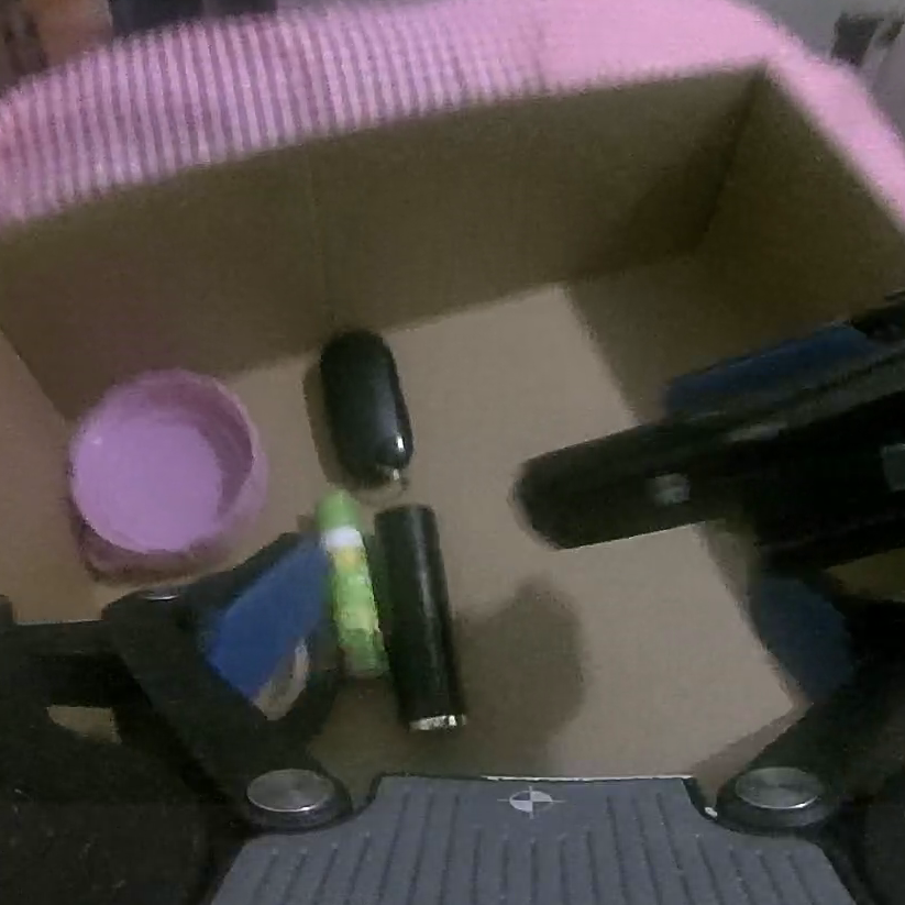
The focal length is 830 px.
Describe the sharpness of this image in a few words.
Soft and somewhat blurry
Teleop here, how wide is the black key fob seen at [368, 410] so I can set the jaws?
Roughly 1.2 inches.
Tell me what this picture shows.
A gripper with black and blue fingers reaches into a cardboard box holding a round pinkish-purple container, a green tube, a black cylinder and a rounded black object, with pink striped fabric along the box's edge.
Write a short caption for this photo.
Gripper over small items in a cardboard box
